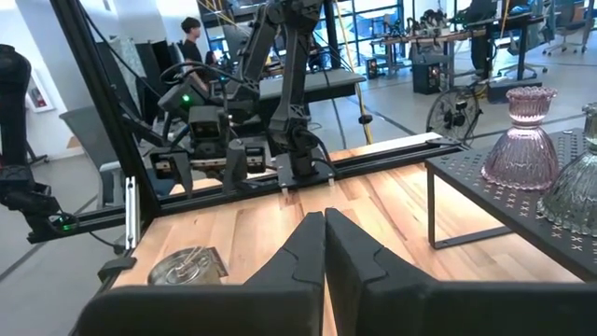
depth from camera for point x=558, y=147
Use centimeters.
From where the picture was taken, point x=558, y=147 is about 36.1 centimeters away.
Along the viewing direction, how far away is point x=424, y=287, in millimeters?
Seen from the camera, point x=424, y=287 lies at a depth of 42 millimeters.
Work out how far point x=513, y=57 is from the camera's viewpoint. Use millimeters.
Point x=513, y=57 is at a depth of 4218 millimeters.
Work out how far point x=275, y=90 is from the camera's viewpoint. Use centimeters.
The distance from the camera to point x=275, y=90 is 122.8 centimeters.
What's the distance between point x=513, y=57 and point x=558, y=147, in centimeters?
The straight-line distance between point x=513, y=57 and point x=558, y=147 is 498.5 centimeters.
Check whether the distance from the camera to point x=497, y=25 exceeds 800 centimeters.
No
